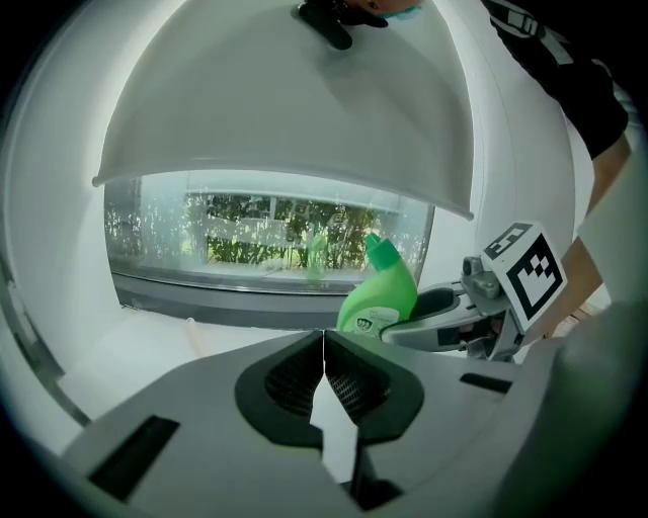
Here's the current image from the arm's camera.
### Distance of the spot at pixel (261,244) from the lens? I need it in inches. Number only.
18.7

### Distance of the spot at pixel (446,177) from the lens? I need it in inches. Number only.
8.5

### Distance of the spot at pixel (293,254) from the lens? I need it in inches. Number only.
19.8

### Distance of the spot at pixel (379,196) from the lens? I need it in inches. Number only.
18.9

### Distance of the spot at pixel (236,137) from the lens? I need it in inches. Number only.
5.8

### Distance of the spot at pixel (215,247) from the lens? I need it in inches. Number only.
17.7

